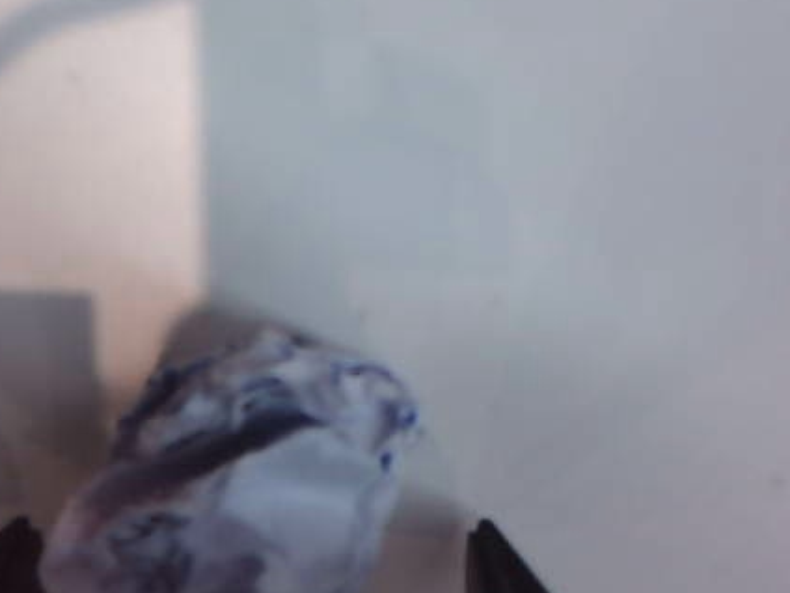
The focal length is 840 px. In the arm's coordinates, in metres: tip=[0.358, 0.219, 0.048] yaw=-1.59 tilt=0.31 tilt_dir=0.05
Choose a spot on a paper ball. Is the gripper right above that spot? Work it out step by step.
Paper ball: pixel (237, 508)
Spot straight below the gripper: (261, 553)
Error right in the picture ~ -0.001 m
Error up in the picture ~ 0.011 m
Picture right, in the arm's axes = (cos(yaw), sin(yaw)) = (cos(-1.59), sin(-1.59)) = (-0.019, -1.000)
Picture up, in the arm's axes = (-sin(yaw), cos(yaw)) = (1.000, -0.019)
Move = error right * picture right + error up * picture up = -0.001 * (-0.019, -1.000) + 0.011 * (1.000, -0.019) = (0.011, 0.001) m
Goal = tip + move = (0.358, 0.219) + (0.011, 0.001) = (0.369, 0.220) m
Length of the move = sqrt(0.011**2 + 0.001**2) = 0.011 m
Lined up (within 0.02 m)? 0.011 < 0.02, so yes
